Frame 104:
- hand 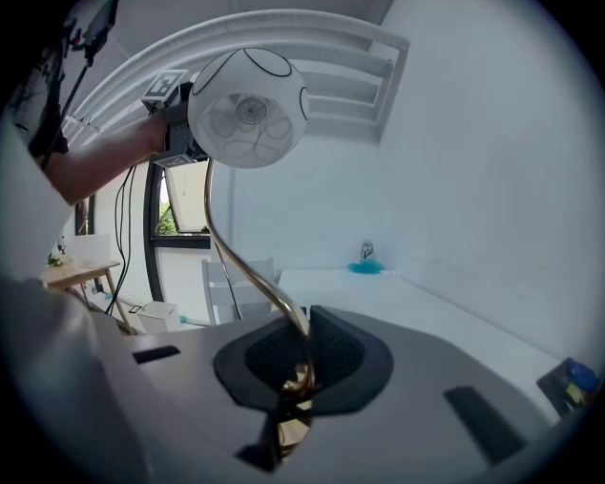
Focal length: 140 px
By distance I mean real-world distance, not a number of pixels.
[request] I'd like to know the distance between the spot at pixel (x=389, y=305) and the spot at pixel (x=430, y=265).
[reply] 266 mm
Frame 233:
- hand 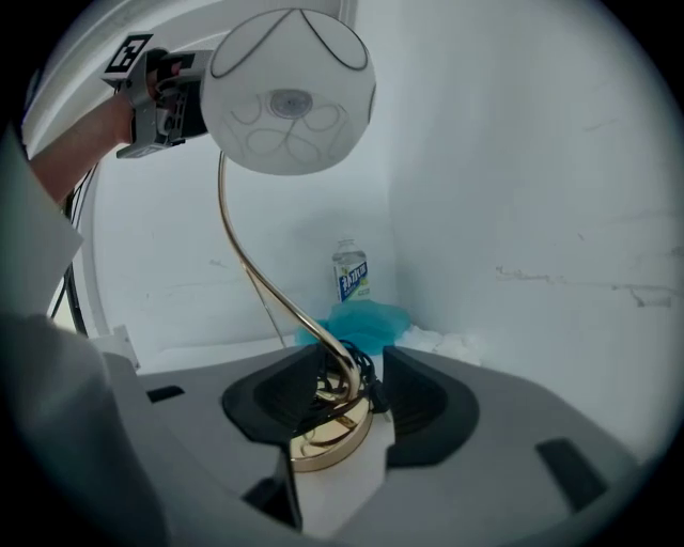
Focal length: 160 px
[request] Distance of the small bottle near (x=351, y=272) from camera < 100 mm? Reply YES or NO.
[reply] NO
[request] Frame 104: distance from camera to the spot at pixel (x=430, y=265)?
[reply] 458 mm
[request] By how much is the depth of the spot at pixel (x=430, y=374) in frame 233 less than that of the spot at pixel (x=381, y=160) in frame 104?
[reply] 706 mm
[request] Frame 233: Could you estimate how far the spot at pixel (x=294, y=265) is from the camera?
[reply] 313 mm
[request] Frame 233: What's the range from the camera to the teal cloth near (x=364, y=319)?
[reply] 250 mm
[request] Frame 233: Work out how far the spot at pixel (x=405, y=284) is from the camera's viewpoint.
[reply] 317 mm
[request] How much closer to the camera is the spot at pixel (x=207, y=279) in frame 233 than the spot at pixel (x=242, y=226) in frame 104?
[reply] 514 mm
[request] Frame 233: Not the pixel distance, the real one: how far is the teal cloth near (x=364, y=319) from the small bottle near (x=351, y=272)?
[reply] 87 mm
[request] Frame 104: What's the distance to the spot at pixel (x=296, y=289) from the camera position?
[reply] 551 mm
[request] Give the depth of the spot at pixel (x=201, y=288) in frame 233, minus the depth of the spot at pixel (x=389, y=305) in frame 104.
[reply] -122 mm
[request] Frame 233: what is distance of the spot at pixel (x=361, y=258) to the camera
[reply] 294 mm
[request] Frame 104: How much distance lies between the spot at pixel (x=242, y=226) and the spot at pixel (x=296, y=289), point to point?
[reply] 484 mm
